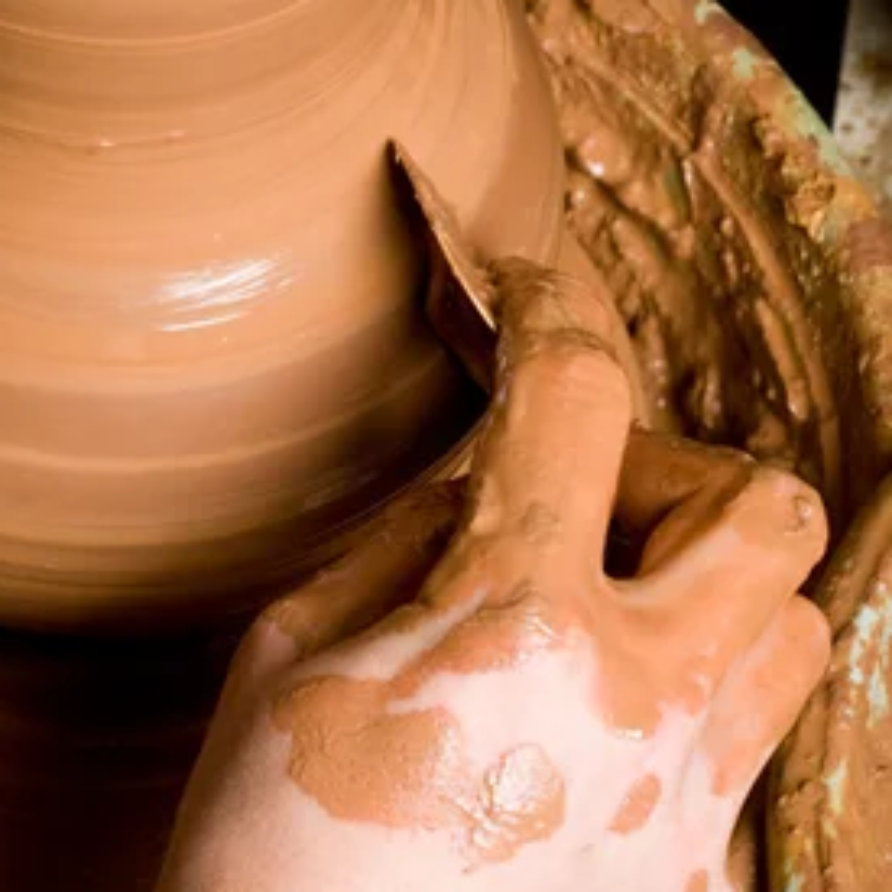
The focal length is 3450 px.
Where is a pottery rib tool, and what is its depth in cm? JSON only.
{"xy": [481, 342], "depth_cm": 58.3}
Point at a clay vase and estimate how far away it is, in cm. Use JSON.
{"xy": [105, 37], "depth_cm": 54.3}
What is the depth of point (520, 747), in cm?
52.9
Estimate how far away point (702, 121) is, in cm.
71.3
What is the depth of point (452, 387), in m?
0.60
